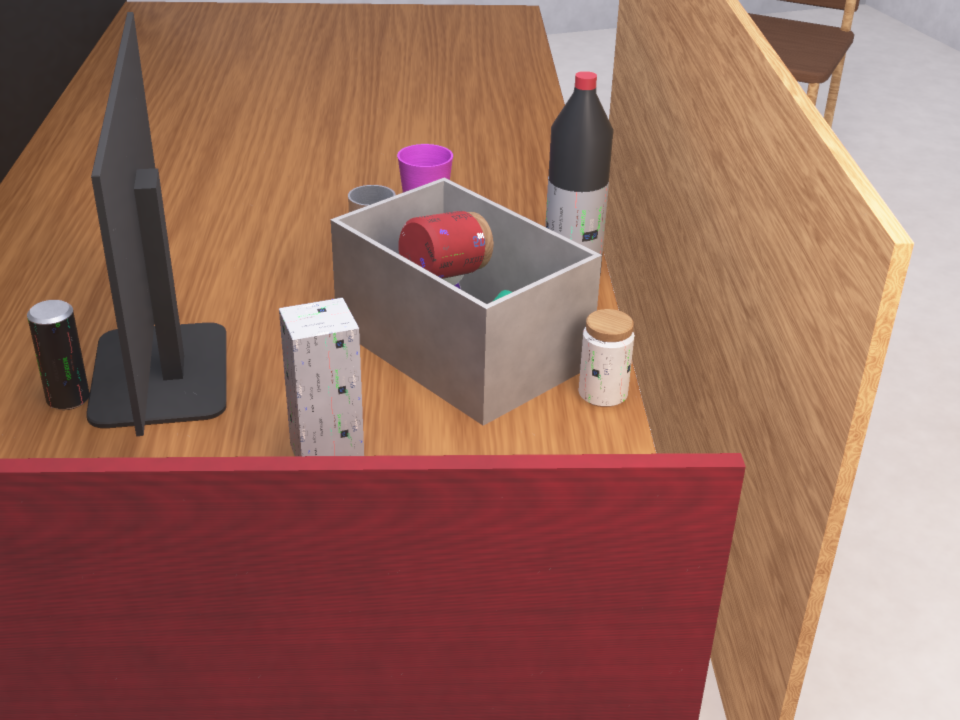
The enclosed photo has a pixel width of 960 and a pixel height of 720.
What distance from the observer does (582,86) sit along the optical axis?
5.349 feet

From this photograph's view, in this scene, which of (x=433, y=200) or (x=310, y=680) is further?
(x=433, y=200)

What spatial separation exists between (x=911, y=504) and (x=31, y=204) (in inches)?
67.99

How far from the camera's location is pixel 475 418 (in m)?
1.486

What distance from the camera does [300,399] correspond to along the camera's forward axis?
132.4 centimetres

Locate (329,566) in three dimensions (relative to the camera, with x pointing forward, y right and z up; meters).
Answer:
(1.124, -0.142, -0.195)

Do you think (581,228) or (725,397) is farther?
(725,397)

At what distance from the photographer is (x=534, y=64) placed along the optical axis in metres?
2.565

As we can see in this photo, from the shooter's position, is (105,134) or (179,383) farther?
(179,383)

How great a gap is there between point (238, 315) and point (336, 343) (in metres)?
0.428

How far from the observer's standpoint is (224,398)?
4.919 ft

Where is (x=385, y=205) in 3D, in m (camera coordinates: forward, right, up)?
(1.615, -0.128, 0.210)

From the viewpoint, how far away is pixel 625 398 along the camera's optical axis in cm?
152.2

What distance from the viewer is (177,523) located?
3.568 ft

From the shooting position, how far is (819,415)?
1.443 metres

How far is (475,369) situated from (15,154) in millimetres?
1104

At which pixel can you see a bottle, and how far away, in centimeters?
(580, 167), 166.5 centimeters

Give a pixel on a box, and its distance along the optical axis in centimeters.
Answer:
[322, 379], 132.0 centimeters

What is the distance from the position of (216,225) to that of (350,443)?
0.673m
